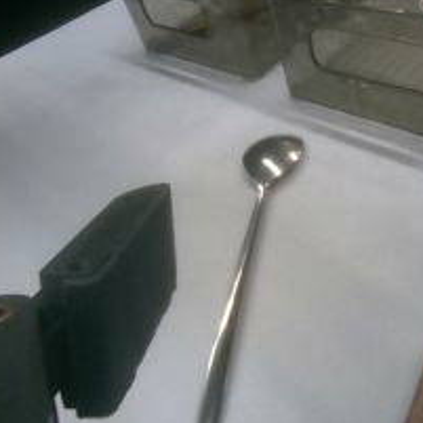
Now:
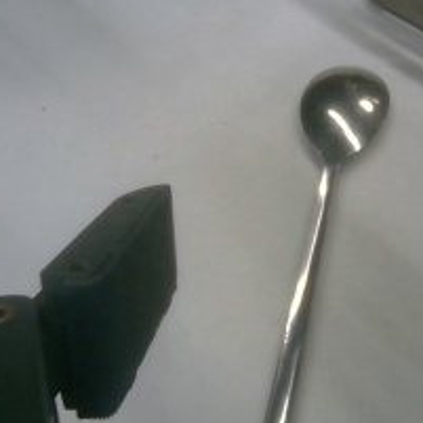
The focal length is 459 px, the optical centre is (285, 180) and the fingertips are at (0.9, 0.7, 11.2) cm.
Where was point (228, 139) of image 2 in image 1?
[193, 186]
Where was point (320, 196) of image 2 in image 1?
[256, 204]
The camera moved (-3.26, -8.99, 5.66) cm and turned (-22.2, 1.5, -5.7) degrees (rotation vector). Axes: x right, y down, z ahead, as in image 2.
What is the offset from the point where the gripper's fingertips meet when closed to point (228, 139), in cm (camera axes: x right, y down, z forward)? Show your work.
In image 1: (193, 186)
Lens distortion: small
Corrected for the turn = (193, 186) rotated by (22.2, -1.5, 5.7) degrees = (182, -12)
Parallax in y = -12 - 139 = -151 px
Pixels from centre = -12 - 180 = -192 px
Depth = (focal length · move down - pixels from centre · move ahead) / parallax = (459 · (-8.99) - (-192) · 5.66) / (-151) = (-4126.41 - (-1086.72)) / (-151) = -3039.69 / (-151) = 20.1 cm
Right of the camera = (x - centre x) · depth / focal length = (228 - 285) · 20.1 / 459 = -2.5 cm
Down from the camera = (y - centre y) · depth / focal length = (139 - 180) · 20.1 / 459 = -1.8 cm
From the fingertips = (right, down, depth) - fingertips = (-2.5, -1.8, 20.1) - (0.9, 0.7, 11.2) = (-3.4, -2.5, 8.9) cm
Between the fingers? no
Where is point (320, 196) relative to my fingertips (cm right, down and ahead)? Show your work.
In image 1: (256, 204)
Lens distortion: small
Corrected for the turn = (256, 204) rotated by (22.2, -1.5, 5.7) degrees = (249, 16)
Parallax in y = 16 - 196 = -180 px
Pixels from centre = 16 - 180 = -164 px
Depth = (focal length · move down - pixels from centre · move ahead) / parallax = (459 · (-8.99) - (-164) · 5.66) / (-180) = (-4126.41 - (-928.24)) / (-180) = -3198.17 / (-180) = 17.8 cm
Right of the camera = (x - centre x) · depth / focal length = (320 - 285) · 17.8 / 459 = 1.4 cm
Down from the camera = (y - centre y) · depth / focal length = (196 - 180) · 17.8 / 459 = 0.6 cm
From the fingertips = (right, down, depth) - fingertips = (1.4, 0.6, 17.8) - (0.9, 0.7, 11.2) = (0.5, -0.1, 6.6) cm
Between the fingers? no
